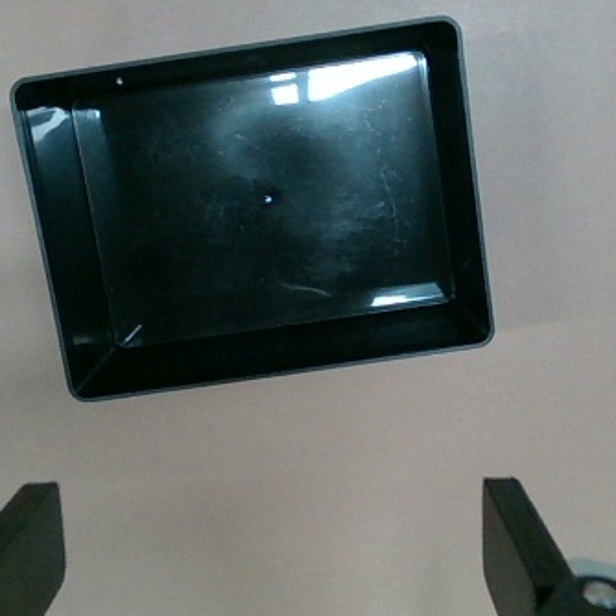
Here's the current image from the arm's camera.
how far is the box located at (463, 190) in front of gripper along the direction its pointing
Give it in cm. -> About 40.2 centimeters.
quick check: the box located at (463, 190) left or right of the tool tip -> Right.
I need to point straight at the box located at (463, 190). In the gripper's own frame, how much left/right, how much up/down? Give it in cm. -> 12.7 centimeters right, 4.5 centimeters up.
